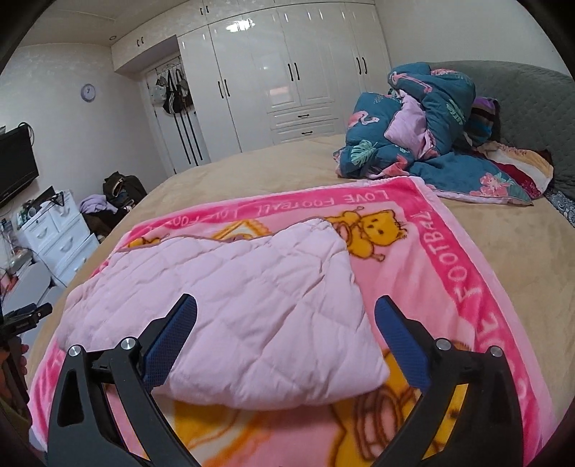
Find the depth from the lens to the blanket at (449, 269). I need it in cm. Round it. about 31 cm
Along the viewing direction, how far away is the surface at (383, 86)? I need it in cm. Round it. about 199 cm
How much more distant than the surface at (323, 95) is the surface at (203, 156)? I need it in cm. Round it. about 91 cm
